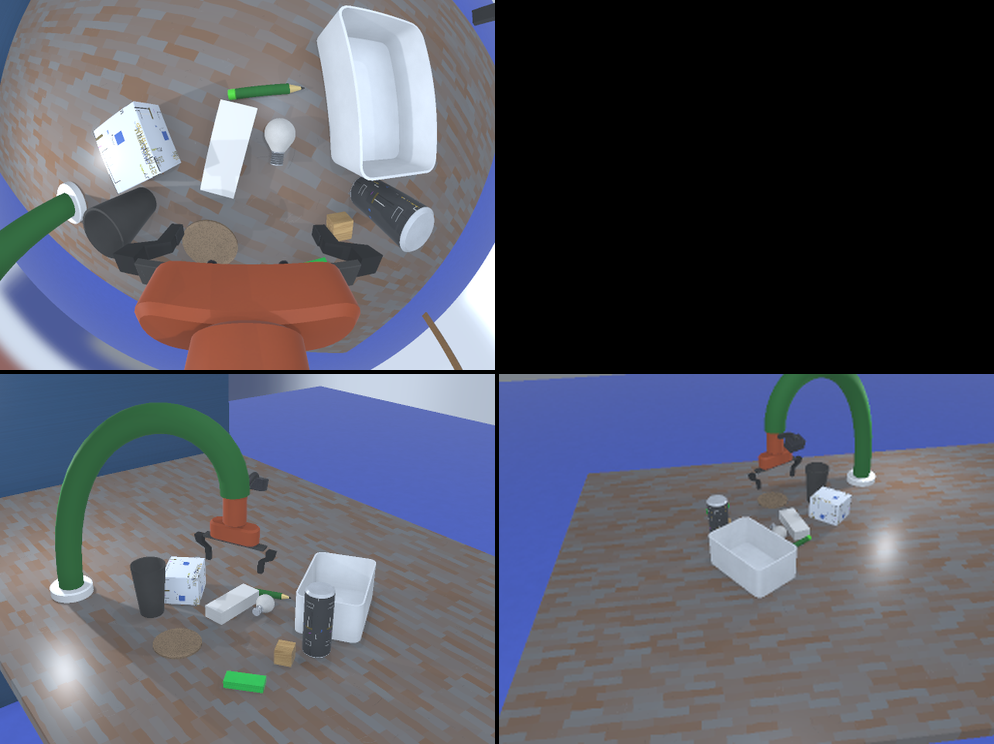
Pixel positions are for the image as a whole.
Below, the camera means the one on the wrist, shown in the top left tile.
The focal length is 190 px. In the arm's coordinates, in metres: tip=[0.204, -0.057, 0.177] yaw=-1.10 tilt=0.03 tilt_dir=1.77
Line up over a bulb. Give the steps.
Bulb: pixel (279, 138)
Where the gripper would land: (251, 181)
Gap right in the picture: about 0.033 m
Gap up in the picture: about 0.062 m
Picture right, in the arm's axes = (cos(yaw), sin(yaw)) = (cos(-1.10), sin(-1.10)) = (0.454, -0.891)
Picture up, in the arm's axes = (-sin(yaw), cos(yaw)) = (0.891, 0.454)
Move = gap right * picture right + gap up * picture up = 0.033 * (0.454, -0.891) + 0.062 * (0.891, 0.454) = (0.070, -0.001) m
Goal = tip + move = (0.204, -0.057) + (0.070, -0.001) = (0.274, -0.058) m
Distance to move = sqrt(0.070^2 + (-0.001)^2) = 0.070 m
Lined up before the move (within 0.02 m)? 0.070 >= 0.02, so no
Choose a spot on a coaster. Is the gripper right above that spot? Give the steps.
Coaster: pixel (210, 242)
Where the gripper would land: (251, 181)
Gap right in the picture: about -0.065 m
Gap up in the picture: about -0.101 m
Picture right, in the arm's axes = (cos(yaw), sin(yaw)) = (cos(-1.10), sin(-1.10)) = (0.454, -0.891)
Picture up, in the arm's axes = (-sin(yaw), cos(yaw)) = (0.891, 0.454)
Move = gap right * picture right + gap up * picture up = -0.065 * (0.454, -0.891) + (-0.101) * (0.891, 0.454) = (-0.120, 0.012) m
Goal = tip + move = (0.204, -0.057) + (-0.120, 0.012) = (0.084, -0.045) m
Distance to move = sqrt((-0.120)^2 + 0.012^2) = 0.121 m
Lined up (within 0.02 m)? 0.121 >= 0.02, so no
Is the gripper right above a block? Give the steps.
Block: pixel (227, 148)
Where the gripper would land: (251, 181)
Gap right in the picture: about -0.028 m
Gap up in the picture: about 0.049 m
Picture right, in the arm's axes = (cos(yaw), sin(yaw)) = (cos(-1.10), sin(-1.10)) = (0.454, -0.891)
Picture up, in the arm's axes = (-sin(yaw), cos(yaw)) = (0.891, 0.454)
Move = gap right * picture right + gap up * picture up = -0.028 * (0.454, -0.891) + 0.049 * (0.891, 0.454) = (0.031, 0.047) m
Goal = tip + move = (0.204, -0.057) + (0.031, 0.047) = (0.235, -0.010) m
Distance to move = sqrt(0.031^2 + 0.047^2) = 0.056 m
Lined up (within 0.02 m)? 0.056 >= 0.02, so no
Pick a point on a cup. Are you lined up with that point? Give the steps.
Cup: pixel (122, 215)
Where the gripper would land: (251, 181)
Gap right in the picture: about -0.147 m
Gap up in the picture: about -0.017 m
Picture right, in the arm's axes = (cos(yaw), sin(yaw)) = (cos(-1.10), sin(-1.10)) = (0.454, -0.891)
Picture up, in the arm's axes = (-sin(yaw), cos(yaw)) = (0.891, 0.454)
Move = gap right * picture right + gap up * picture up = -0.147 * (0.454, -0.891) + (-0.017) * (0.891, 0.454) = (-0.082, 0.123) m
Goal = tip + move = (0.204, -0.057) + (-0.082, 0.123) = (0.122, 0.066) m
Distance to move = sqrt((-0.082)^2 + 0.123^2) = 0.148 m
Lined up (within 0.02 m)? 0.148 >= 0.02, so no
